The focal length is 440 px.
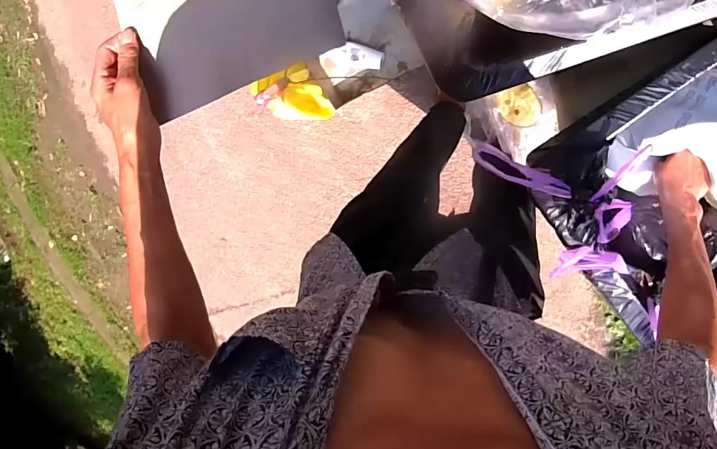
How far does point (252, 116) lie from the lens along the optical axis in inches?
62.56

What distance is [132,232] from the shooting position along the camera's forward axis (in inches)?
17.05

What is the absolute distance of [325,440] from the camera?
0.22 m

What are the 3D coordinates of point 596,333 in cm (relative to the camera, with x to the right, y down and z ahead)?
(100.2, 51.1, 166.5)

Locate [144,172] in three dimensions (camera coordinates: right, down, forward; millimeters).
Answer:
(-236, -48, 434)

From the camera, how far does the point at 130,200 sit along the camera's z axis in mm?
433

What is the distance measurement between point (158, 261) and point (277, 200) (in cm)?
132.0

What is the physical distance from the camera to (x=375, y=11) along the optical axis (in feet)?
4.06

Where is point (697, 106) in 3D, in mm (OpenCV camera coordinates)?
(450, -150, 440)

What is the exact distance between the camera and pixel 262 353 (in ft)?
1.05

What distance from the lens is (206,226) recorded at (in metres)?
2.00

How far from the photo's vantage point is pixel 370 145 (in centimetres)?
151.1

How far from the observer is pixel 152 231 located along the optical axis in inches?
17.08
